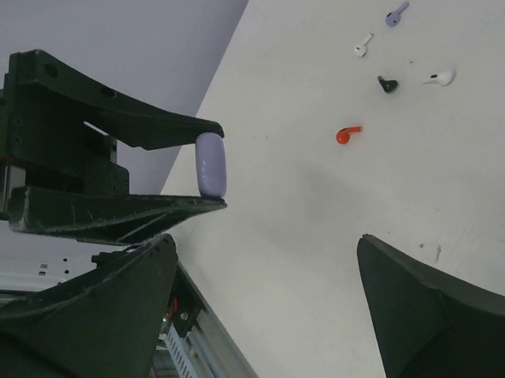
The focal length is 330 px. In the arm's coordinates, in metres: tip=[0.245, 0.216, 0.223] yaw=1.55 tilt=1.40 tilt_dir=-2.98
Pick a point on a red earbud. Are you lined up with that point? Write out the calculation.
Red earbud: at (346, 134)
Going straight down, the gripper lands at: (446, 293)
Offset right in the image ≈ -0.072 m
Offset up in the image ≈ 0.196 m
Image right, in the arm's axes = (cos(yaw), sin(yaw)) = (cos(1.55), sin(1.55)) = (0.021, 1.000)
Image up, in the arm's axes = (-sin(yaw), cos(yaw)) = (-1.000, 0.021)
Move = offset right · image right + offset up · image up = -0.072 · (0.021, 1.000) + 0.196 · (-1.000, 0.021) = (-0.198, -0.068) m
New position = tip + move = (0.245, 0.216) + (-0.198, -0.068) = (0.047, 0.148) m
Distance to move = √((-0.198)² + (-0.068)²) = 0.209 m
Lined up (within 0.02 m)? 0.209 ≥ 0.02, so no
